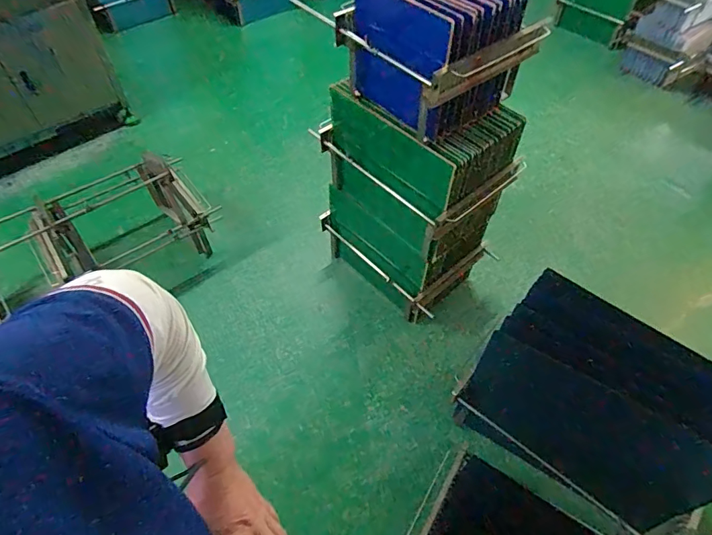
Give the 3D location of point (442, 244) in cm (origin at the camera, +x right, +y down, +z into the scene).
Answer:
(29.3, -7.6, 152.7)

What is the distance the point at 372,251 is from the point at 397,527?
1.005 meters

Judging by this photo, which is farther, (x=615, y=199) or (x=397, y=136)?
(x=615, y=199)

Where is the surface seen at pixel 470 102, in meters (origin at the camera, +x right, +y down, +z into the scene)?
(0.311, -0.448, 1.222)

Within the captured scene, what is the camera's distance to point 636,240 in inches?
90.70

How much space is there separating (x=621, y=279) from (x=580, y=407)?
991mm

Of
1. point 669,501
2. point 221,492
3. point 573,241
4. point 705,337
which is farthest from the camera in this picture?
point 573,241

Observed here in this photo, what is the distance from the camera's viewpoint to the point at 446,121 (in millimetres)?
1224

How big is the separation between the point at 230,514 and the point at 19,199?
2.455m

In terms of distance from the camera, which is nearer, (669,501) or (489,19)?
(489,19)

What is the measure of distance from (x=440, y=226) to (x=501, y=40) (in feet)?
1.642

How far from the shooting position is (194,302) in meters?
1.915

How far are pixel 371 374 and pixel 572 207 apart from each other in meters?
1.464

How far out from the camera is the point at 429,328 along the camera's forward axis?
6.205 ft

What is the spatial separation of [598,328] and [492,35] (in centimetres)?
88.8

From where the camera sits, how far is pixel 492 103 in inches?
50.37

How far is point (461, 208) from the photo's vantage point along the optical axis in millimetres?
1349

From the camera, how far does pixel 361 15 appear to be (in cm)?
123.0

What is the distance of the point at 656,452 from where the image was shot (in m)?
1.239

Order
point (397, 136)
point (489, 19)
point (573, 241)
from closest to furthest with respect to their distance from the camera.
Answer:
1. point (489, 19)
2. point (397, 136)
3. point (573, 241)

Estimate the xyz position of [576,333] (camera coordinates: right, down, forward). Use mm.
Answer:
(684, 205, 1395)

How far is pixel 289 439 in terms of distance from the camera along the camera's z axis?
158.7 centimetres
